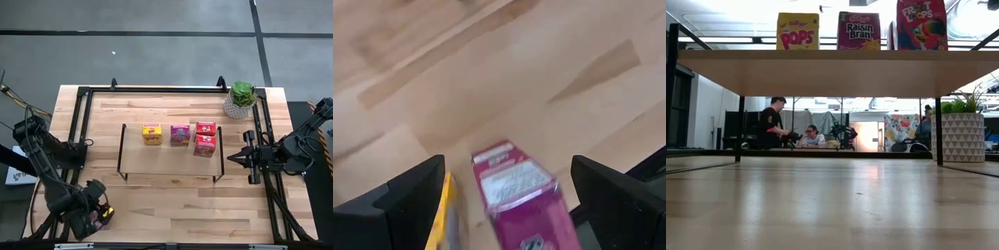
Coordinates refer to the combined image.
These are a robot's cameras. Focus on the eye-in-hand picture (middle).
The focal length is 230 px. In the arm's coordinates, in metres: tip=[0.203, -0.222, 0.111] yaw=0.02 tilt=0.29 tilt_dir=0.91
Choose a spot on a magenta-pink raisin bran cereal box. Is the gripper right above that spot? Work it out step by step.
Magenta-pink raisin bran cereal box: pixel (520, 198)
Where the gripper would land: (478, 130)
Offset right in the picture ≈ 0.008 m
Offset up in the picture ≈ -0.020 m
Picture right, in the arm's axes = (cos(yaw), sin(yaw)) = (cos(0.02), sin(0.02)) = (1.000, 0.020)
Picture up, in the arm's axes = (-sin(yaw), cos(yaw)) = (-0.020, 1.000)
Move = offset right * picture right + offset up * picture up = 0.008 * (1.000, 0.020) + (-0.020) * (-0.020, 1.000) = (0.008, -0.020) m
New position = tip + move = (0.203, -0.222) + (0.008, -0.020) = (0.211, -0.242) m
Distance to move = sqrt(0.008^2 + (-0.020)^2) = 0.022 m
Lined up (within 0.02 m)? 0.022 >= 0.02, so no
